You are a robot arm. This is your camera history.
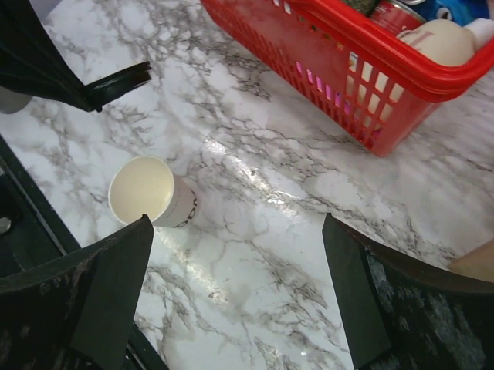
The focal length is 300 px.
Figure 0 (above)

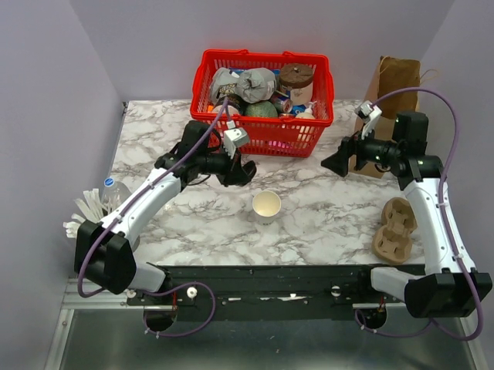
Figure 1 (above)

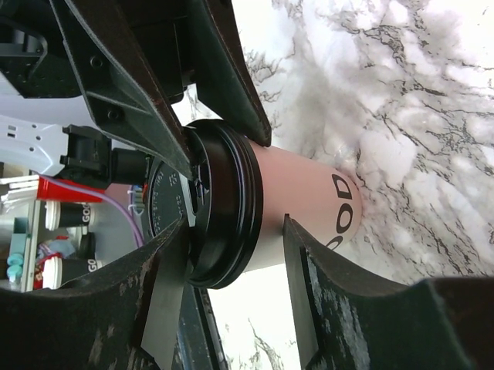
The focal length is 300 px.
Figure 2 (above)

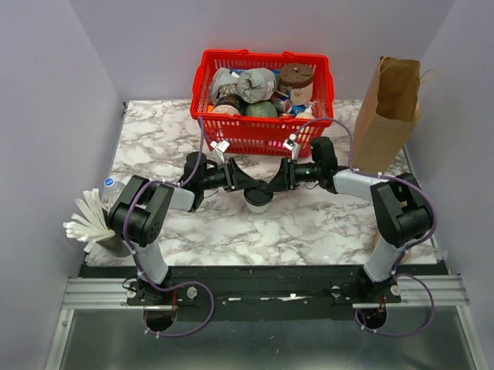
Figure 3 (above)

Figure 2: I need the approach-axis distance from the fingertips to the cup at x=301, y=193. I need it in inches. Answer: I'd say 0.8 inches.
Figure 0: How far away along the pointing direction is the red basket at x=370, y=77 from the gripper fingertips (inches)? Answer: I'd say 5.8 inches.
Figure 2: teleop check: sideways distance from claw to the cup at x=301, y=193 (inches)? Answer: For the cup at x=301, y=193: 1.3 inches to the right.
